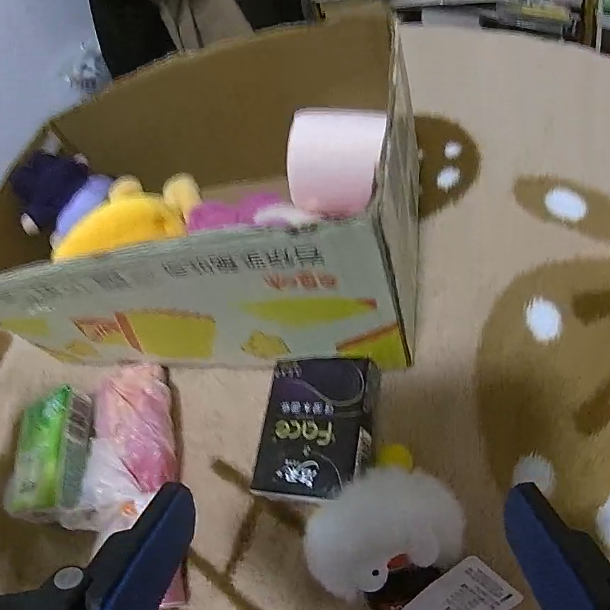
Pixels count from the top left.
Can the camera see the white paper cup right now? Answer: no
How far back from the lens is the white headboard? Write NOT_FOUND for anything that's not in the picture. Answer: NOT_FOUND
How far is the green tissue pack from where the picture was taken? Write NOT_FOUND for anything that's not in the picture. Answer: Depth: 197 millimetres.
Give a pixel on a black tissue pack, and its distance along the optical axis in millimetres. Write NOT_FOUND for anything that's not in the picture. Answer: (320, 431), 179 millimetres
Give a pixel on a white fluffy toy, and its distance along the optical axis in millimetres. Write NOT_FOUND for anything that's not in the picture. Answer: (387, 544), 148 millimetres
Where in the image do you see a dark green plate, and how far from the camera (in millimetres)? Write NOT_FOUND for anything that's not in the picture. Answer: NOT_FOUND
